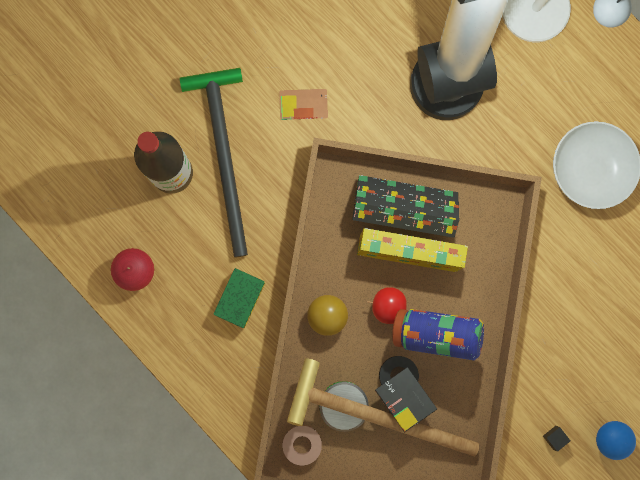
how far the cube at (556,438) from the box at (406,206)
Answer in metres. 0.48 m.
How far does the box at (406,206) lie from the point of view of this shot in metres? 1.75 m.
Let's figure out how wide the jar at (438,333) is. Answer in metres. 0.07 m.
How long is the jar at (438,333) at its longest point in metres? 0.15 m.
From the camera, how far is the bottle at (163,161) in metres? 1.60 m.
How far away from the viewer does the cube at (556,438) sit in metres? 1.77 m.
